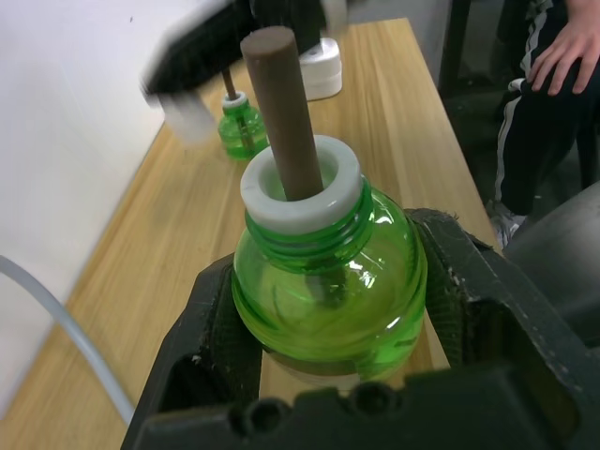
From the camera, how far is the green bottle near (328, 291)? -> Approx. 0.074m
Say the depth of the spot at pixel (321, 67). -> Approx. 0.365m
